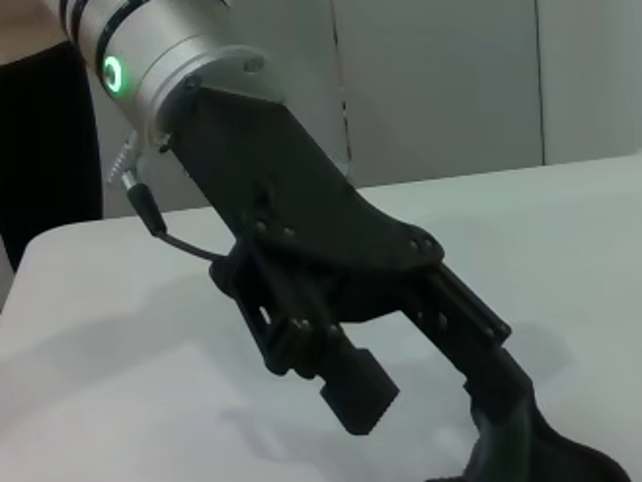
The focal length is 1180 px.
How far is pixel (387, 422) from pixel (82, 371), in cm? 16.0 centimetres.
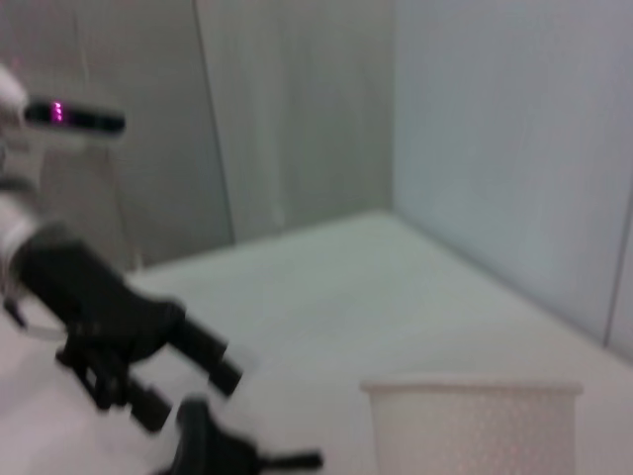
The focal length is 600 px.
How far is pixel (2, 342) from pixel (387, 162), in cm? 69.3 centimetres.
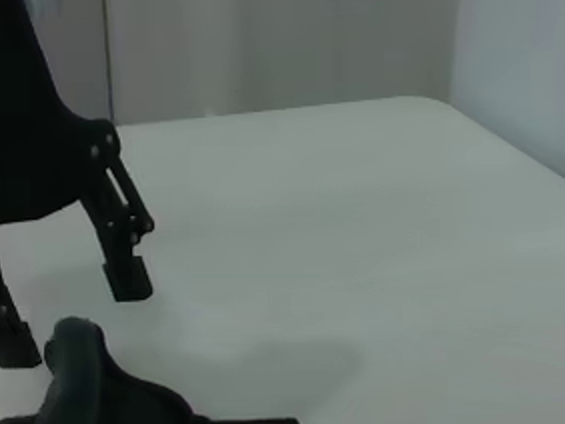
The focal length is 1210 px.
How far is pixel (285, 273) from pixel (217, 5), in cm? 107.9 centimetres.
